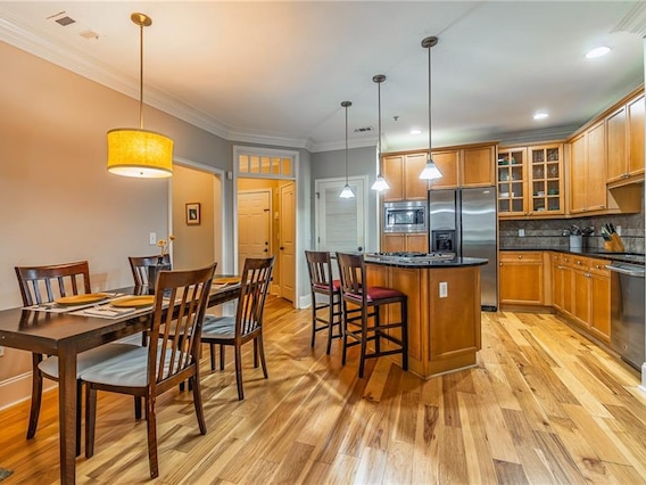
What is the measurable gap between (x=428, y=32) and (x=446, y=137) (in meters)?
3.06

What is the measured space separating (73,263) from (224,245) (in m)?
2.13

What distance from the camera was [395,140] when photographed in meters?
5.54

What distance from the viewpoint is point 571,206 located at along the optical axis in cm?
473

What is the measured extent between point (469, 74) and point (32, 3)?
3.49m

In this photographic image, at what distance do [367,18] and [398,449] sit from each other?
8.99 feet

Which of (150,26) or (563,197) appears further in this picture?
(563,197)

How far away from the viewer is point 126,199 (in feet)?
10.3

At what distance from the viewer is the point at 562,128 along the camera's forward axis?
509 centimetres

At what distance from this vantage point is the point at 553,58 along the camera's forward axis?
3.04m

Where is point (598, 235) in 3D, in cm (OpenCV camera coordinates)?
(366, -10, 463)

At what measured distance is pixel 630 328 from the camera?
9.43 ft

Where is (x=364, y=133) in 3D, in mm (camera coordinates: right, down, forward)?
(607, -1620, 5009)

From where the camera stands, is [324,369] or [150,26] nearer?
[150,26]

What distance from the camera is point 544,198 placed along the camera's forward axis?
4.96 m

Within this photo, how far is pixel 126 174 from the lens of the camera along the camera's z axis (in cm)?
216

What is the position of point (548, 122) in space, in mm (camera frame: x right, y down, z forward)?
(3150, -1682, 4836)

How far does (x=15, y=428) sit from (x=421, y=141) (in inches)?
228

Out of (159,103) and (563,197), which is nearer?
(159,103)

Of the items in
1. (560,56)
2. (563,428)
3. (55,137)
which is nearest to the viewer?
(563,428)

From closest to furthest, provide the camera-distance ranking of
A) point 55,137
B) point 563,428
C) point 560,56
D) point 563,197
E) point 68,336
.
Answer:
point 68,336, point 563,428, point 55,137, point 560,56, point 563,197

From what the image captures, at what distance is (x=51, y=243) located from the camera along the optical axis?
2489 mm

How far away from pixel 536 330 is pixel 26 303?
4.80 meters
